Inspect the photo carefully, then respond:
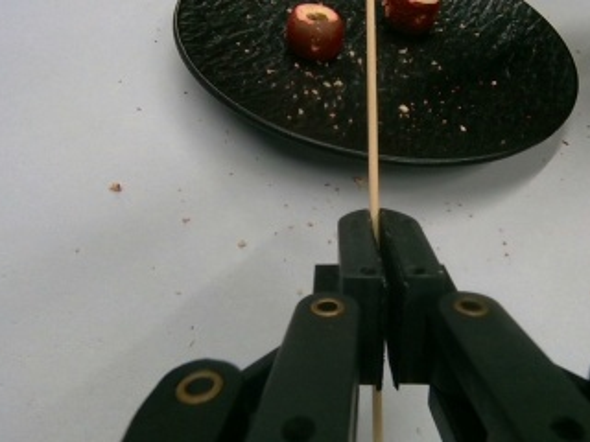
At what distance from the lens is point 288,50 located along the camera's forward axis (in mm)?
209

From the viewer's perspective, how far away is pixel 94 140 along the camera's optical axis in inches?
6.96

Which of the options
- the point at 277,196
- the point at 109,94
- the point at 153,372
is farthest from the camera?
the point at 109,94

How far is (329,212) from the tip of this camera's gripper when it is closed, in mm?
50

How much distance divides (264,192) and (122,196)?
54 millimetres

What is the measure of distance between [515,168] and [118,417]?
0.184m

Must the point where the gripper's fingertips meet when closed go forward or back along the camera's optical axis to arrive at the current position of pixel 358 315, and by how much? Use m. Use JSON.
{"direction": "back", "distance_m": 0.044}

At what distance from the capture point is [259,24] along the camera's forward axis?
0.711 feet

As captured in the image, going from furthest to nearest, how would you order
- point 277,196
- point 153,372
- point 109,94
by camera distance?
point 109,94 → point 277,196 → point 153,372

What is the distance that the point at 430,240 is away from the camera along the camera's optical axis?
0.154 metres

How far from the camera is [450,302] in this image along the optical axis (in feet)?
0.217

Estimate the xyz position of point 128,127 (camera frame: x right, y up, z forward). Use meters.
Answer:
(-0.073, 0.041, 0.183)

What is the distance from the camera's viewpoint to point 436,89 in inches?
7.78

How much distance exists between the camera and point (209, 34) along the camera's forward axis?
7.79 inches

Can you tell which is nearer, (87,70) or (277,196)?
(277,196)

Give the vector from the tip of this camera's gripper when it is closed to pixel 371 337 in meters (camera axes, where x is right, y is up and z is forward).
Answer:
(-0.006, -0.016, -0.035)

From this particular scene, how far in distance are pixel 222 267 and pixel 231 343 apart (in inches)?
1.09

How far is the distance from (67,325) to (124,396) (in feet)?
0.100

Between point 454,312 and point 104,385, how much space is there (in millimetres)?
103

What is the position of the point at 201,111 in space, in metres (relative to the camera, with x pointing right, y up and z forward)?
(-0.043, 0.052, 0.192)

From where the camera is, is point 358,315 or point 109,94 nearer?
point 358,315

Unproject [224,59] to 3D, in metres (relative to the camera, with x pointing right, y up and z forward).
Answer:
(-0.032, 0.075, 0.188)

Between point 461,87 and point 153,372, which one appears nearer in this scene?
point 153,372

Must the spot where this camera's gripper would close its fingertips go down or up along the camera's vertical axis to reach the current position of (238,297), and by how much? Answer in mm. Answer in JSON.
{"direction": "down", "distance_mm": 19}

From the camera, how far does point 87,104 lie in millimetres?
191

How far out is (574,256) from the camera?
0.497 ft
